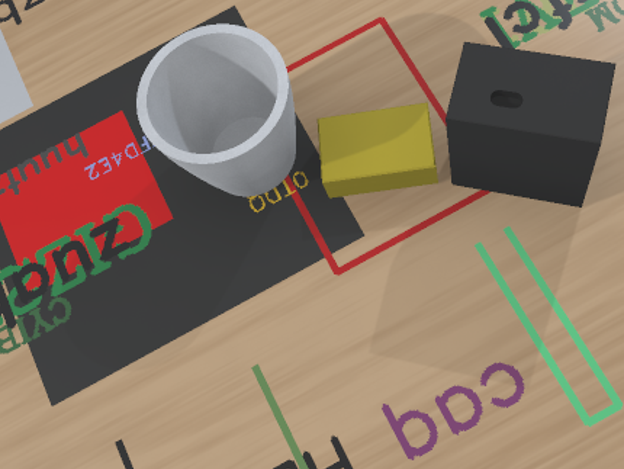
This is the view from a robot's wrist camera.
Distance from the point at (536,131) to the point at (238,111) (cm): 16.2 centimeters
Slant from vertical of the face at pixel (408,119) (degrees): 90 degrees
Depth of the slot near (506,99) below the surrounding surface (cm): 0.5 centimeters
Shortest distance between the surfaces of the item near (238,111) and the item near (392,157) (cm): 1.0 centimeters
